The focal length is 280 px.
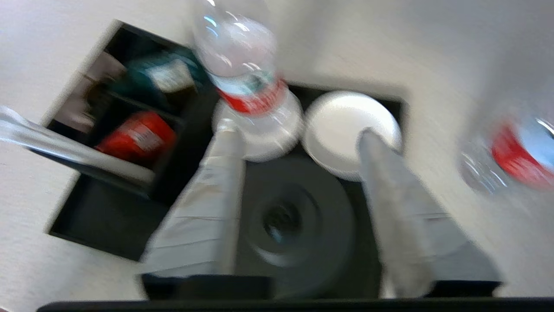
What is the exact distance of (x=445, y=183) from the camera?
0.293 m

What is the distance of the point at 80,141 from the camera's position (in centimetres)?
27.2

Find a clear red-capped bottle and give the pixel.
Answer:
(242, 65)

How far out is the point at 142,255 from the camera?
29.2cm

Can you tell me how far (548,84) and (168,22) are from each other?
1.710 ft

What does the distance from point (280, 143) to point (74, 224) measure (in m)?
0.254

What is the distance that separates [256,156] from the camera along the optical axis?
0.315 metres

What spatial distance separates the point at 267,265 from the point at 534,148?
0.231m

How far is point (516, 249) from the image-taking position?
261 millimetres

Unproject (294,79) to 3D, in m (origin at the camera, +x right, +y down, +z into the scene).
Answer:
(0.025, -0.100, 0.368)

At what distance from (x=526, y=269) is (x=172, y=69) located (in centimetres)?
40.0

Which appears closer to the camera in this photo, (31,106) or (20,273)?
(20,273)

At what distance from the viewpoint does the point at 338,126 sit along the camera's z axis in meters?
0.323

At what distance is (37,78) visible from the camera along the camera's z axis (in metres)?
0.425

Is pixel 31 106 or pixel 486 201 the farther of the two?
pixel 31 106

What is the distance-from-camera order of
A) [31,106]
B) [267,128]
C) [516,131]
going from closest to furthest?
[516,131] < [267,128] < [31,106]

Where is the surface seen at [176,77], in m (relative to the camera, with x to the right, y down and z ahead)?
(-0.110, -0.085, 0.308)

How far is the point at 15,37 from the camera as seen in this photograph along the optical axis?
1.535ft
